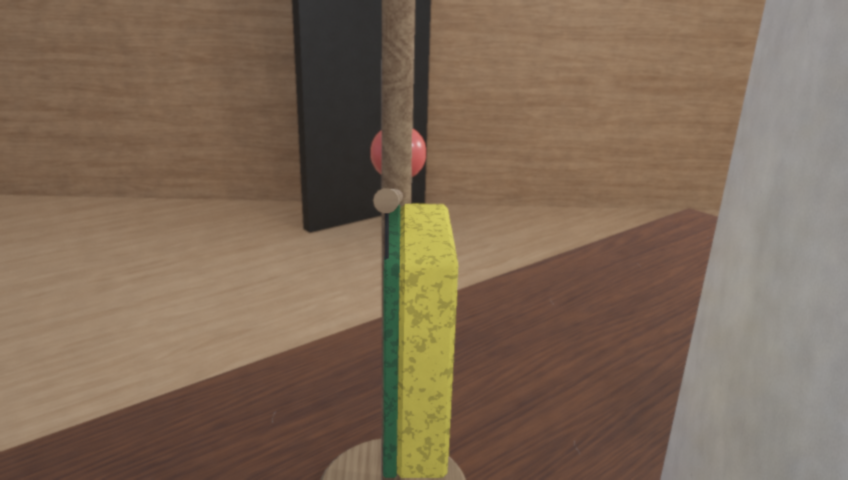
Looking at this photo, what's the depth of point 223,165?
Close to 9.9 ft.
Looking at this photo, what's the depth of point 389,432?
Close to 0.9 ft.
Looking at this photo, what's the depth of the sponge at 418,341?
Close to 0.8 ft.
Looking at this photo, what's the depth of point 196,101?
Close to 9.5 ft.
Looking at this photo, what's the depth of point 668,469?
Close to 1.3 ft.
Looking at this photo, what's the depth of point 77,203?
Close to 9.8 ft.
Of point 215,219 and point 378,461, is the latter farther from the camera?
Nope
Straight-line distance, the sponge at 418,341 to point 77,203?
Roughly 10.5 ft.
